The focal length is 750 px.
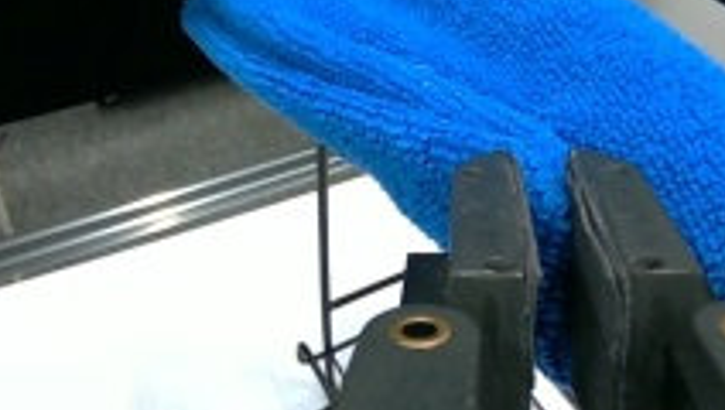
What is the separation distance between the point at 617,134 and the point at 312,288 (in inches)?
13.56

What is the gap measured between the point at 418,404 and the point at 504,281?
0.019 m

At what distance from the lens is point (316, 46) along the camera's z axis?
5.81 inches

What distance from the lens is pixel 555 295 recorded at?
0.095 meters

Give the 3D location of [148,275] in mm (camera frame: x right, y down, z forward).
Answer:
(-118, 39, 446)

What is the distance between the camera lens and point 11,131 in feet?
4.880

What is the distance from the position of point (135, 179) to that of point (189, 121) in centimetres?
17.7

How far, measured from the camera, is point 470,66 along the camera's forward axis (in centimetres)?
13.9

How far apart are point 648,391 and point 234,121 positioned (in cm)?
148.9

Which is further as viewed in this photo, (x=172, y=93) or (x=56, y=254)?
(x=172, y=93)

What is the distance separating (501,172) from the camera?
99 mm

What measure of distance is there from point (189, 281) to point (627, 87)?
0.364 meters

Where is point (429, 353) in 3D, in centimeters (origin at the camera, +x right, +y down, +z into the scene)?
(0.6, 1.3, 6.5)

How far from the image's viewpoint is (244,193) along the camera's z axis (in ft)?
4.598

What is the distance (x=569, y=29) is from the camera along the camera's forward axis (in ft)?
0.423

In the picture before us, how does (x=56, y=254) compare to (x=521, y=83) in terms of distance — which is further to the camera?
(x=56, y=254)

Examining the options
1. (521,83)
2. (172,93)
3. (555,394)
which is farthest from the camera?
(172,93)

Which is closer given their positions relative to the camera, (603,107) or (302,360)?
(603,107)

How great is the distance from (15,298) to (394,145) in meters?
0.365

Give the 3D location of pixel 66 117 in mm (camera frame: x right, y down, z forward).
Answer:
(-558, -170, 1517)

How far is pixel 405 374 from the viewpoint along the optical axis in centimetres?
6.2

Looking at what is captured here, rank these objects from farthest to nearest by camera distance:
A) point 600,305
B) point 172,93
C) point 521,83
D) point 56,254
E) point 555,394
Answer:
point 172,93, point 56,254, point 555,394, point 521,83, point 600,305

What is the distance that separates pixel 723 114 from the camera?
0.098 metres
